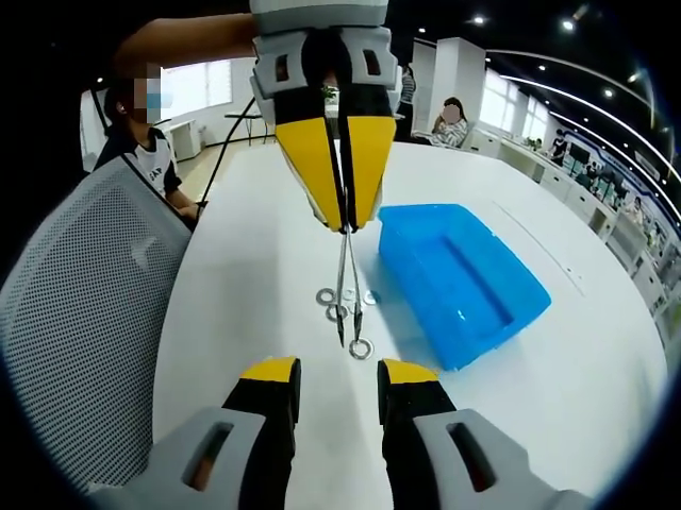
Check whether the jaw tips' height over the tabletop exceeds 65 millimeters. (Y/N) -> N.
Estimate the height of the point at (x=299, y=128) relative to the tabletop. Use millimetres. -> Its height is 148 millimeters.
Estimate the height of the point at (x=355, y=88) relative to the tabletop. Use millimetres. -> It's 166 millimeters up.
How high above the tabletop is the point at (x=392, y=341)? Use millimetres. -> It's 0 millimeters up.
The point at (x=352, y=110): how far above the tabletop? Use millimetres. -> It's 156 millimeters up.
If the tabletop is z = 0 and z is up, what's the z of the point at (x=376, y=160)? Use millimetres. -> Its height is 137 millimeters.
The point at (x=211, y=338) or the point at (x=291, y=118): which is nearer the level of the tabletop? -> It's the point at (x=211, y=338).
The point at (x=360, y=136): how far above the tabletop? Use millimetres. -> It's 145 millimeters up.
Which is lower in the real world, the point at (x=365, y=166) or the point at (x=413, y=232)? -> The point at (x=413, y=232) is lower.
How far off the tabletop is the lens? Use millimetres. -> It's 163 millimeters up.
